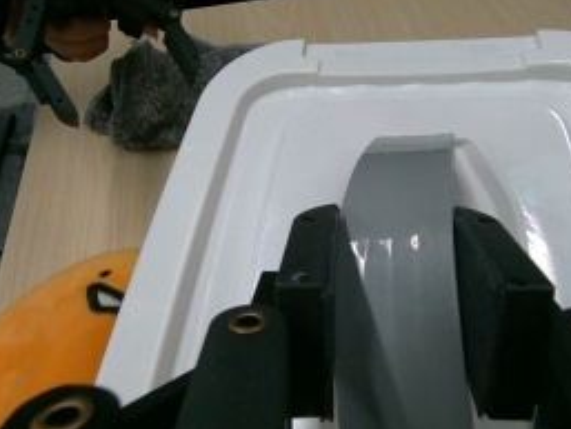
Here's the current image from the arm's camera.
**How far away from the viewer does the grey handle at x=403, y=276 sit? Use cm.**
8.7 centimeters, roughly.

**How far from the camera would you say the spot at pixel x=49, y=367 is? Use cm.**
Approximately 21.0 centimeters.

**Range to the spot at pixel x=67, y=25? Use cm.**
It's 36.2 centimeters away.

**Compute the norm of the vector from the grey handle at x=403, y=276 to the spot at pixel x=301, y=261. Use cm.**
About 2.1 centimeters, straight-line.

**Depth estimate for the spot at pixel x=236, y=103, please. Use cm.**
It's about 18.6 centimeters away.

**Under 80 centimeters from the camera, the spot at pixel x=69, y=83?**
yes

**The spot at pixel x=547, y=116 from the spot at pixel x=92, y=123, distance? Use cm.**
Around 38.5 centimeters, point to point.

